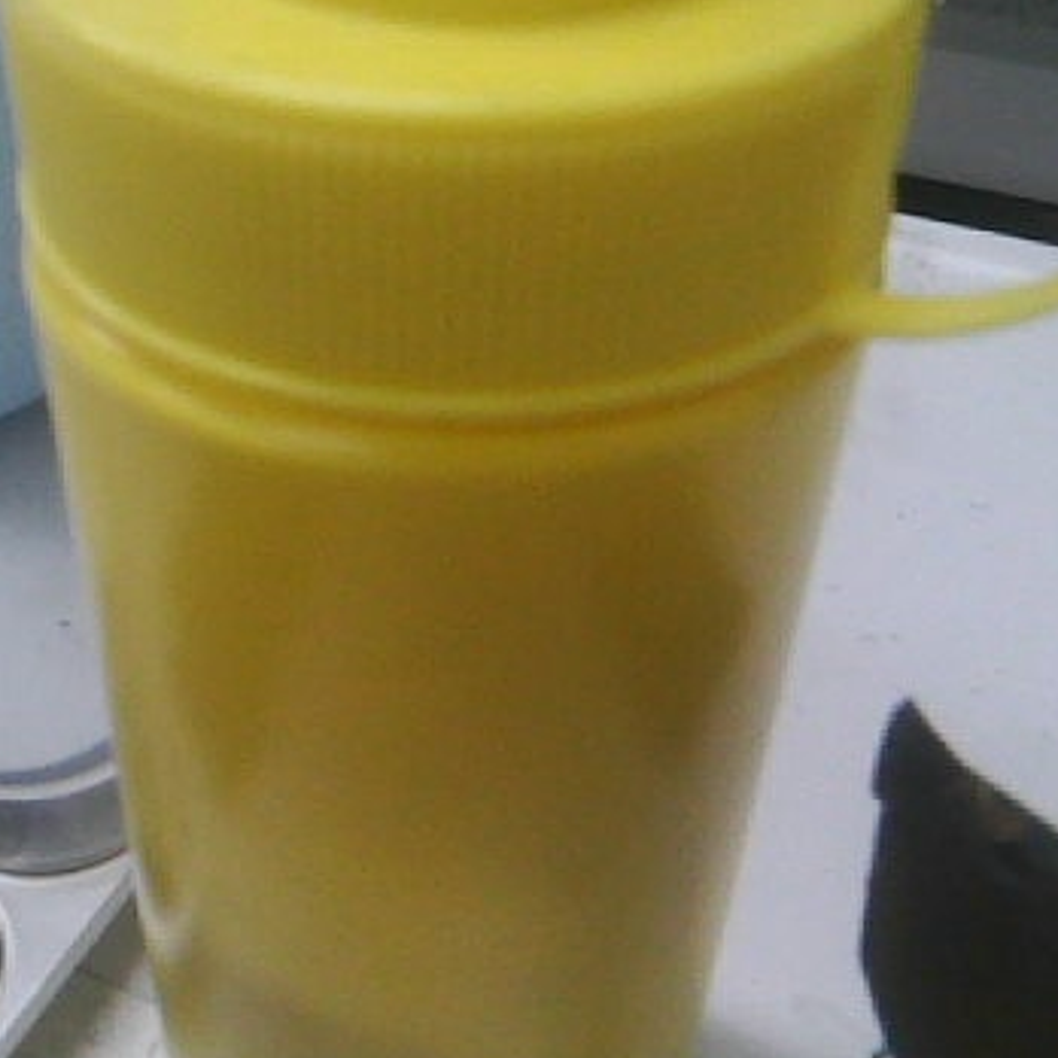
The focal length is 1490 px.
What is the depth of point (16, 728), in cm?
21.3
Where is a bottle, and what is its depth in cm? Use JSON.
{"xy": [463, 110], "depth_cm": 8.2}
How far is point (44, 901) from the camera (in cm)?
20.7
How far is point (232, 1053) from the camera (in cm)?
14.9
